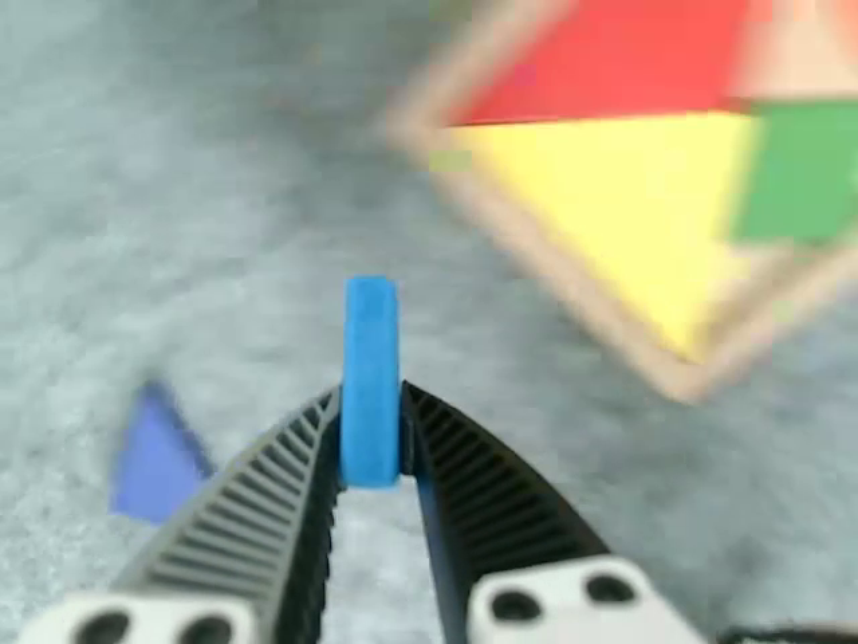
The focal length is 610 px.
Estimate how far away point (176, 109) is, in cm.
15.9
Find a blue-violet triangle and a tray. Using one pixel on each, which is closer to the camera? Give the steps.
Blue-violet triangle: pixel (158, 455), depth ≈ 21.0 cm
Tray: pixel (563, 263), depth ≈ 16.0 cm
Comparison: 16.0 < 21.0
Answer: tray
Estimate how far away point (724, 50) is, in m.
0.129
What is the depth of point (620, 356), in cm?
18.2
